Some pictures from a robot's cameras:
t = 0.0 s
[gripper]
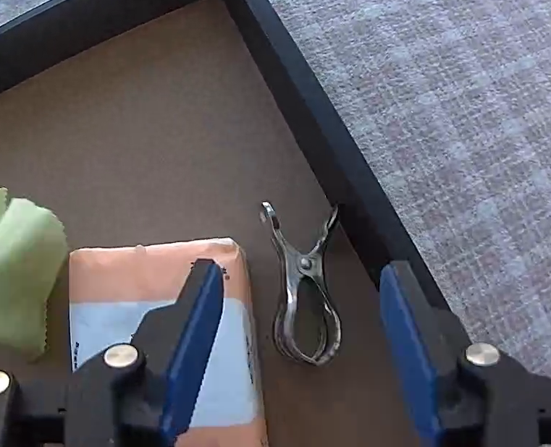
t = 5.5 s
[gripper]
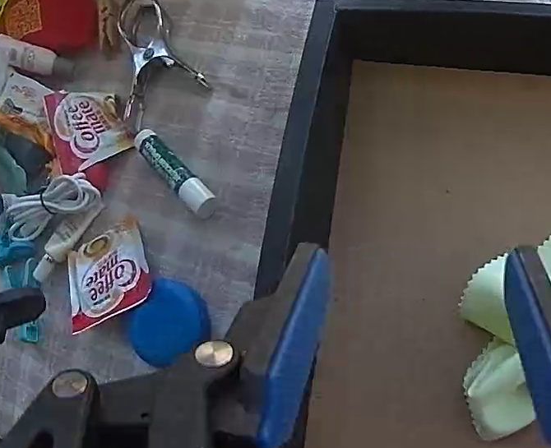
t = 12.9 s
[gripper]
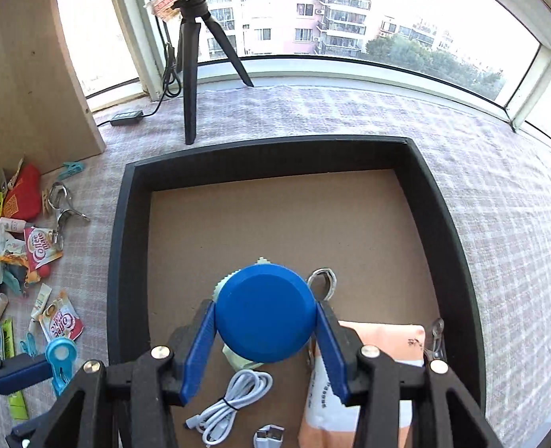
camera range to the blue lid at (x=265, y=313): 0.107 meters
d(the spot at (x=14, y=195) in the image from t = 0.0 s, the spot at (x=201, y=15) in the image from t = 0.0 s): 0.179 meters
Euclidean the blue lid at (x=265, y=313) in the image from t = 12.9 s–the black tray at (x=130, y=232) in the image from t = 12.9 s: 0.162 meters
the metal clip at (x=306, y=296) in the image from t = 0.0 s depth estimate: 0.234 meters
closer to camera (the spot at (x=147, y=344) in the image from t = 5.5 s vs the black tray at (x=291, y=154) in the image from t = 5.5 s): the black tray at (x=291, y=154) in the image from t = 5.5 s
